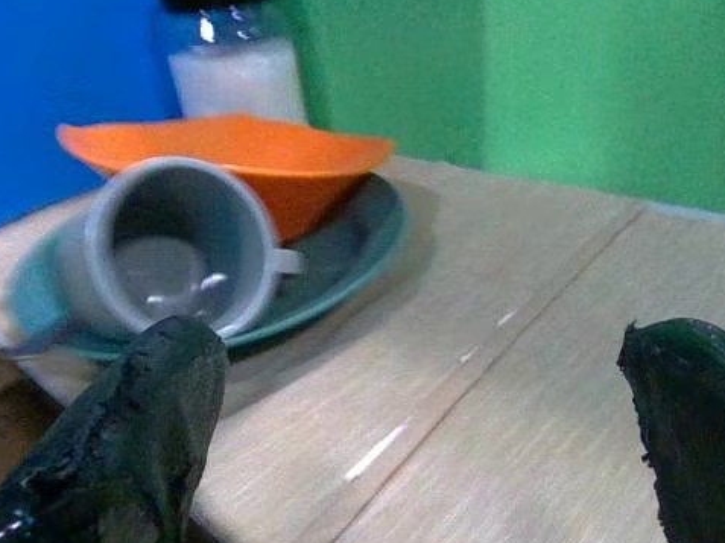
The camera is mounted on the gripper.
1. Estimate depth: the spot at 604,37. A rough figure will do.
roughly 0.39 m
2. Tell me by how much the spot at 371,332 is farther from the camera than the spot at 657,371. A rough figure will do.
roughly 0.23 m
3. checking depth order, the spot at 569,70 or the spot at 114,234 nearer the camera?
the spot at 114,234
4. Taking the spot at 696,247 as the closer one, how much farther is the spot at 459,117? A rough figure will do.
roughly 0.13 m
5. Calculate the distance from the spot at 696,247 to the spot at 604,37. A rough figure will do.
roughly 0.15 m
